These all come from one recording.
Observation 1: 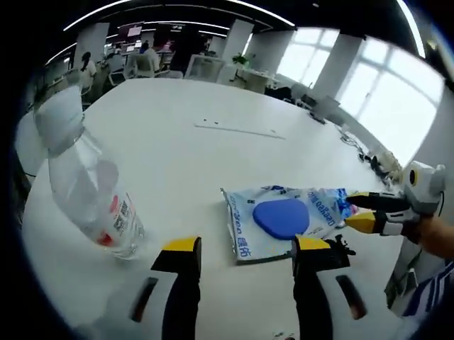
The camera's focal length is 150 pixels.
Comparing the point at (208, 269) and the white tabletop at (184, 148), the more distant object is the white tabletop at (184, 148).
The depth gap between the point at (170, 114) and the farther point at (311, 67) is two hundred fourteen centimetres.
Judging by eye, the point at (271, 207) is twenty-four centimetres from the camera.
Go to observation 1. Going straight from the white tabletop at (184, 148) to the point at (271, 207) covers twenty centimetres.
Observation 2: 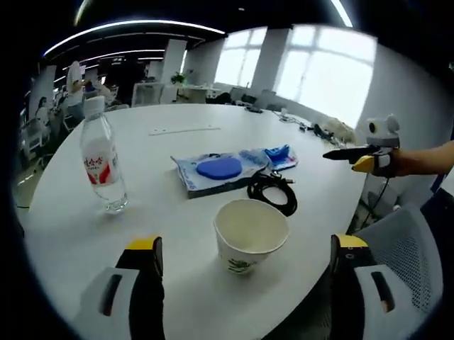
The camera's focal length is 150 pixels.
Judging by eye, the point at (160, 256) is nine centimetres from the camera.
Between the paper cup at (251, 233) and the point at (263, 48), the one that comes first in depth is the paper cup at (251, 233).
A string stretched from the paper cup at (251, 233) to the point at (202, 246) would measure seven centimetres.
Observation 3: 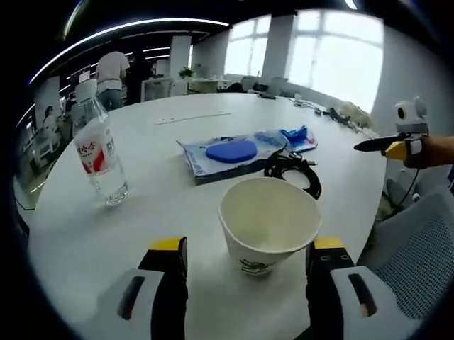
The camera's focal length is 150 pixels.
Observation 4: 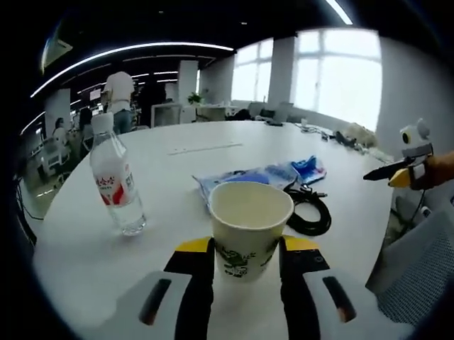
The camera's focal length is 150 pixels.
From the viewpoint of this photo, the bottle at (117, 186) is fourteen centimetres away.
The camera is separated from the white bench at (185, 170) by thirty-eight centimetres.
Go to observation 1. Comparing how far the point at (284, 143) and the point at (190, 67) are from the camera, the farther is the point at (190, 67).
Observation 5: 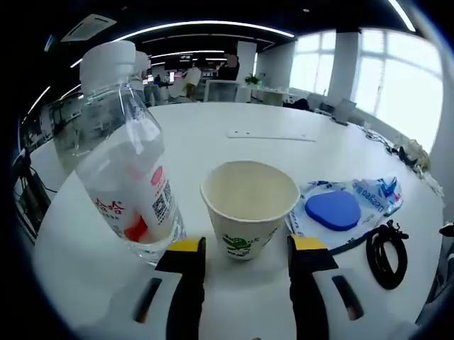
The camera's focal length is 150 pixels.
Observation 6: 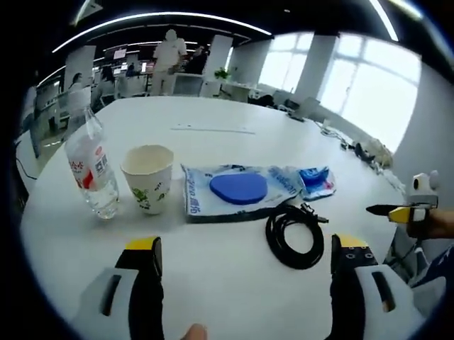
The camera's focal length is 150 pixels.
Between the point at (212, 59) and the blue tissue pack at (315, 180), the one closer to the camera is the blue tissue pack at (315, 180).
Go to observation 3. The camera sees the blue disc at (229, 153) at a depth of twenty-eight centimetres.
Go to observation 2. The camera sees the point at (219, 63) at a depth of three hundred sixty-one centimetres.
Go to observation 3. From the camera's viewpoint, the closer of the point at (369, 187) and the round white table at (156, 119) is the point at (369, 187).
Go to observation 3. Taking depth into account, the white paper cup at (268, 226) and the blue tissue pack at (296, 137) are thirty-one centimetres apart.
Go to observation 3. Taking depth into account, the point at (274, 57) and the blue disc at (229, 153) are three hundred eighteen centimetres apart.
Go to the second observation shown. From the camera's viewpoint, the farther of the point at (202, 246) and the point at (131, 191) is the point at (131, 191).
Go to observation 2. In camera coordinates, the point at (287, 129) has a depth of ninety centimetres.
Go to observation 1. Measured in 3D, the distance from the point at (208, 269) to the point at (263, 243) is eight centimetres.
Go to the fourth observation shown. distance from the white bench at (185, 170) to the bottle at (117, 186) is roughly twenty-four centimetres
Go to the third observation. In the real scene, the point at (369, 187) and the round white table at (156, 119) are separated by seventy centimetres, point to point.
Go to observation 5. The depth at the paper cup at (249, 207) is fourteen centimetres.
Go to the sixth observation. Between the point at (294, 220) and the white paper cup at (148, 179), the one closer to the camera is the white paper cup at (148, 179).
